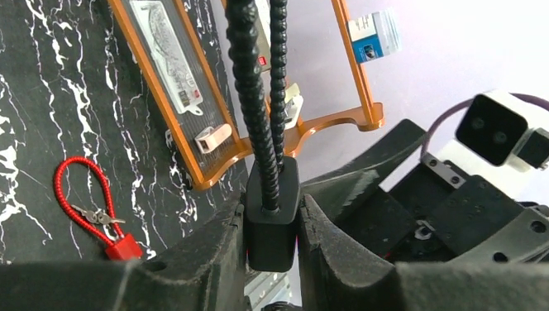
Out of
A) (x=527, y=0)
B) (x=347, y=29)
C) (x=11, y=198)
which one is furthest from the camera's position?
(x=527, y=0)

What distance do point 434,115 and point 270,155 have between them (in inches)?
26.39

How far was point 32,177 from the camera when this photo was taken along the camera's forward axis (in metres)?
0.347

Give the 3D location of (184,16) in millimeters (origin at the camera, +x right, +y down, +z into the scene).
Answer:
(-160, -249, 640)

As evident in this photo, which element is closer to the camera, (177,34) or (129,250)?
(129,250)

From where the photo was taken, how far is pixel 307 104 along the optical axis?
0.785m

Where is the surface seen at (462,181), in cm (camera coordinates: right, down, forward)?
(13.1, 1.8, 24.6)

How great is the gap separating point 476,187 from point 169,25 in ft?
1.710

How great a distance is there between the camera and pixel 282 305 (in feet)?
1.693

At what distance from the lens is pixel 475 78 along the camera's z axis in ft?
2.149

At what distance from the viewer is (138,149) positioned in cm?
49.1

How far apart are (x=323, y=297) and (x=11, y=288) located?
54mm

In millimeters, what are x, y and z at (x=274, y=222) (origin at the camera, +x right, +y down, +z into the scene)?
(0, 22, 120)

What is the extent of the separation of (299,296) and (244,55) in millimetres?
841

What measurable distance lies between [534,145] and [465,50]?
509 millimetres

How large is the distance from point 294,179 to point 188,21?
59.8 cm

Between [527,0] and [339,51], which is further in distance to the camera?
[339,51]

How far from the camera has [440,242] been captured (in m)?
0.235

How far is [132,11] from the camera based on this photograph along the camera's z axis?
0.517 meters

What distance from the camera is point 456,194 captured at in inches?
9.45

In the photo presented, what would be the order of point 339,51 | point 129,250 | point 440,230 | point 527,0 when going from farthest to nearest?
point 339,51 → point 527,0 → point 129,250 → point 440,230

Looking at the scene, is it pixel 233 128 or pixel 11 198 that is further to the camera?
pixel 233 128

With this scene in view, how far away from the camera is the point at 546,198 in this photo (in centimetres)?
62.1
